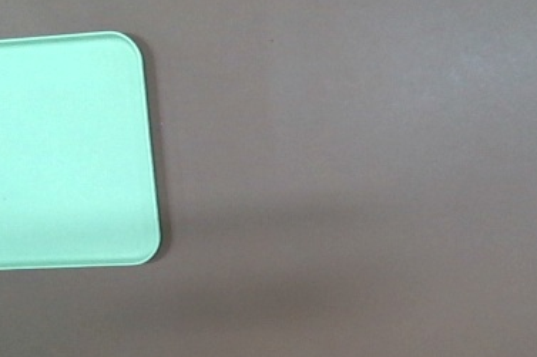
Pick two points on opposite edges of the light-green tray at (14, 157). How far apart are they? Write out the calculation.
Actual size ~ 26.9 cm
Edge pixels: (9, 39), (17, 268)
Size in the image = sqrt((17 - 9)**2 + (268 - 39)**2) = 229 px
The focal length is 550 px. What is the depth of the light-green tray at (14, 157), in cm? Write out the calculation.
Depth = focal length * actual size / size in the image = 550 * 26.9 / 229 = 64.6 cm
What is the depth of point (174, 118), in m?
0.62
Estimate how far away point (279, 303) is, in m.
0.65
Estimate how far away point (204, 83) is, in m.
0.62
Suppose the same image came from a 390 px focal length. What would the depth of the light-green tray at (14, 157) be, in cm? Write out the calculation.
Depth = focal length * actual size / size in the image = 390 * 26.9 / 229 = 45.8 cm
